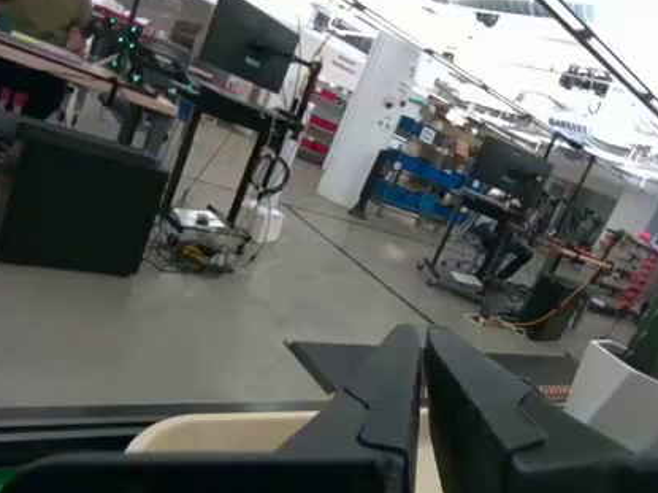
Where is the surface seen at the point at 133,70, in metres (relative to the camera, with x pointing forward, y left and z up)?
(3.181, 1.152, 1.046)

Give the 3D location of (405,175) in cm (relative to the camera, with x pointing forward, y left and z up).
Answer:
(626.1, -94.1, 87.0)

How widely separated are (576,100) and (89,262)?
17.029 feet

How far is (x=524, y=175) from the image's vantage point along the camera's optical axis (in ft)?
16.778

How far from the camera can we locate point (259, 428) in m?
0.411

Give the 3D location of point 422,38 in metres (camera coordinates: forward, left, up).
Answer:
(5.922, -1.093, 2.409)

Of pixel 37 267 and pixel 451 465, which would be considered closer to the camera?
pixel 451 465

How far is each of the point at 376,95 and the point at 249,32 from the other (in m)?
2.759

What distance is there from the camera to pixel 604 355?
62.1 cm

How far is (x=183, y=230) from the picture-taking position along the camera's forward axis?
3.768 metres

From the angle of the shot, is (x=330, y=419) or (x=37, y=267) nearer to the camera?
(x=330, y=419)

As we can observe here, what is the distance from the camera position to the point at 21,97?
10.197ft

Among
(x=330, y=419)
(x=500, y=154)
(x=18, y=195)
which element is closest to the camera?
(x=330, y=419)

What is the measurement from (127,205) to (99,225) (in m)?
0.183

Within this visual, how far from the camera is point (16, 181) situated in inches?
104.42

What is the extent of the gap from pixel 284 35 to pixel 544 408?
3.896m

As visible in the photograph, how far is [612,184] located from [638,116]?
2.537 ft

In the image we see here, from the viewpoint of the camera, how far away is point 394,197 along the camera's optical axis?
6.318 m

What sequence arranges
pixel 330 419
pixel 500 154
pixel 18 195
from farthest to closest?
1. pixel 500 154
2. pixel 18 195
3. pixel 330 419

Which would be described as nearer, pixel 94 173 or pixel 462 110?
pixel 94 173

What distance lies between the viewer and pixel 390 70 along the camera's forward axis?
594.5 cm

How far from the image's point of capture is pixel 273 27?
3.570 m

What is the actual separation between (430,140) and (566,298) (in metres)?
2.479
